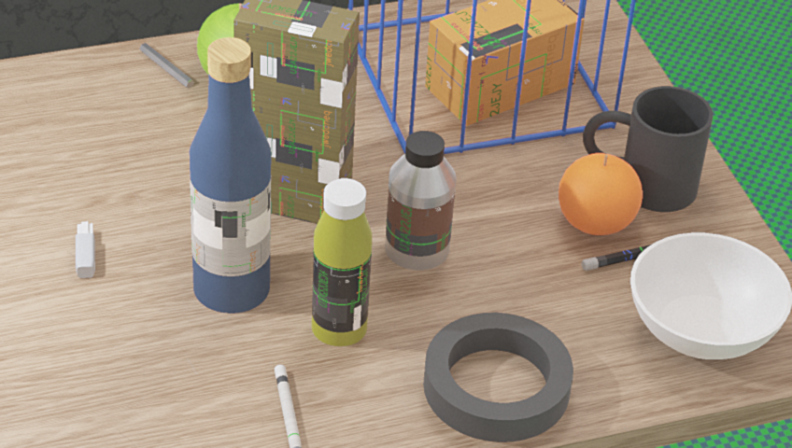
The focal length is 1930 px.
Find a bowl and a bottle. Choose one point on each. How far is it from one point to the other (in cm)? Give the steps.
Bowl: at (710, 295), depth ≈ 152.4 cm
Bottle: at (230, 189), depth ≈ 140.5 cm
Gap in the image plane ≈ 37.7 cm
Depth gap = 152.4 - 140.5 = 11.9 cm
Total distance = √(gap in the image plane² + depth gap²) = √(37.7² + 11.9²) = 39.5 cm
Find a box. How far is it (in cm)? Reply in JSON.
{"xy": [501, 55], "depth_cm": 164.2}
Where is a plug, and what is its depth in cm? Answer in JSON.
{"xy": [85, 251], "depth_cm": 151.3}
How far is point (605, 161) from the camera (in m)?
1.54
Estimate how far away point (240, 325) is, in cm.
148.2
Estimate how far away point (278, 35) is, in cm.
145.4
